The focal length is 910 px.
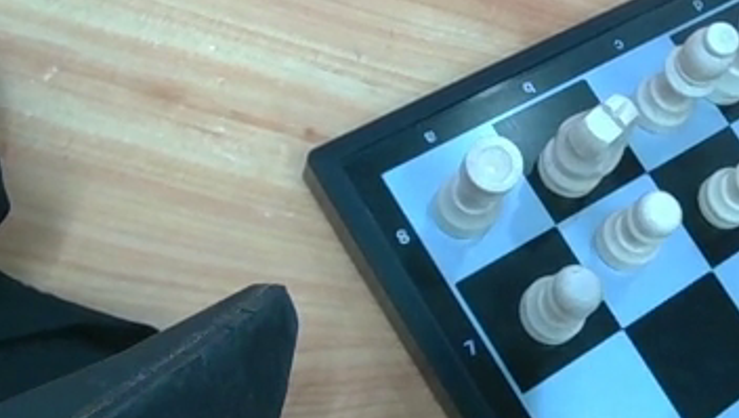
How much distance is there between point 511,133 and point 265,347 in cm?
11.5

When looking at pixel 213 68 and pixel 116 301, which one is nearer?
pixel 116 301

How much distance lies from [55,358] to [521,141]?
11.9 cm

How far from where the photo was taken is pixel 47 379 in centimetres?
20.3

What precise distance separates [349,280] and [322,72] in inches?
2.30

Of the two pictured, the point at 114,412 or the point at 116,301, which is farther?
the point at 116,301

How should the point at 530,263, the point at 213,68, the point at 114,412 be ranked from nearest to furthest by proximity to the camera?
the point at 114,412 → the point at 530,263 → the point at 213,68

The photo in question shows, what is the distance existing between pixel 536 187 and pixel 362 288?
5.1 centimetres

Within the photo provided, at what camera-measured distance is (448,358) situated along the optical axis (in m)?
0.21

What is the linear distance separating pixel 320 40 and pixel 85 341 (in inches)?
3.93

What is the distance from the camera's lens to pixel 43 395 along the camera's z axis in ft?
0.35

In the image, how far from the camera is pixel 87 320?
0.21 meters

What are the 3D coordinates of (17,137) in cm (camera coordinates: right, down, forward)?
(-8.3, -1.7, 23.9)

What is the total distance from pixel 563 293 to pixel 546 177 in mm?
39

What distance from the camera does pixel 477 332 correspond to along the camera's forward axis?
0.22m

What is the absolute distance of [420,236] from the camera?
22.4cm

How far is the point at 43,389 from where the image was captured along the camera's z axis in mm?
105

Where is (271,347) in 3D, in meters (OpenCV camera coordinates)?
(-0.014, 0.021, 0.145)

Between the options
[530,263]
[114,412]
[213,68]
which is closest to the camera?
[114,412]

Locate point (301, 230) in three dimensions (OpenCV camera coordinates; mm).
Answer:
(-16, 5, 238)

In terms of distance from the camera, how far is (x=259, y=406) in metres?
0.14

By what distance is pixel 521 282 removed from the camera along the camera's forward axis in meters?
0.22
